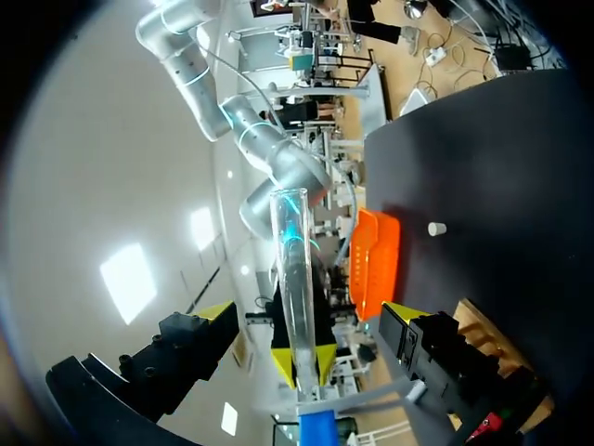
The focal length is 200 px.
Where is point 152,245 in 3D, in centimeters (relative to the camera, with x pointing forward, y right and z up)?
(170.1, -171.1, -14.8)

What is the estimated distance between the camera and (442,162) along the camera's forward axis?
0.250m

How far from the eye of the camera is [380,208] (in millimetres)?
540

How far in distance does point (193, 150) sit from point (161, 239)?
1610mm

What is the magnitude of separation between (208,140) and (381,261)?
12.821ft

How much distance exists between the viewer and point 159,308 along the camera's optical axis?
162.0cm

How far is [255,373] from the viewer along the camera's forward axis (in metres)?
4.087

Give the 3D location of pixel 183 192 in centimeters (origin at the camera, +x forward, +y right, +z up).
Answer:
(241.3, -178.3, 57.4)

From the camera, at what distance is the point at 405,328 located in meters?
0.074

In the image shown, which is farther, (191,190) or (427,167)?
(191,190)

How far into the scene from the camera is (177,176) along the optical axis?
7.352ft

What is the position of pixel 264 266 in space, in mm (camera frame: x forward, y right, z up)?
(5784, -1248, -1014)

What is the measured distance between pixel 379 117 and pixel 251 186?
4.057 m

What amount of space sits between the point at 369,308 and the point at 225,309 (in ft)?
1.503

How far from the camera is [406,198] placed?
0.391 m

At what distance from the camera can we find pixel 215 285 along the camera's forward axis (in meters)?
3.237

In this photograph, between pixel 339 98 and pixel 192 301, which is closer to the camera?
pixel 192 301

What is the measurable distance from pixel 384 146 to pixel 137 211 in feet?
7.214

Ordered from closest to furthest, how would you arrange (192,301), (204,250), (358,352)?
(358,352)
(192,301)
(204,250)

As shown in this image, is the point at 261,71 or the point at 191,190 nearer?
the point at 191,190

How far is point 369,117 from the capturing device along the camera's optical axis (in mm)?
1932

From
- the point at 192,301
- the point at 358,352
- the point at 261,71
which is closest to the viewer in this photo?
the point at 358,352

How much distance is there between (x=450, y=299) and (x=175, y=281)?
2.688 metres
